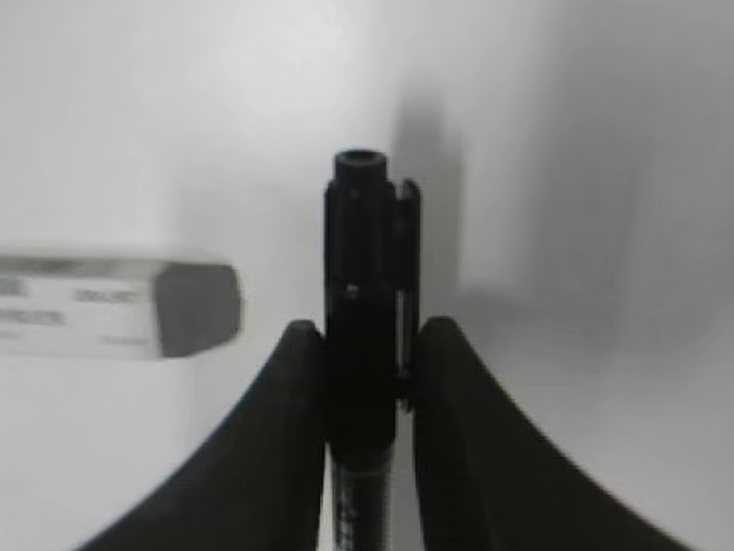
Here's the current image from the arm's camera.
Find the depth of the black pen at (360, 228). 10.1 centimetres
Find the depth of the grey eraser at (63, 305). 13.9 centimetres
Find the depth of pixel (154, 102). 13.0 centimetres
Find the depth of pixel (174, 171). 13.5 centimetres
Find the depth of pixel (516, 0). 11.6 centimetres
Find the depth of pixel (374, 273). 10.4 centimetres
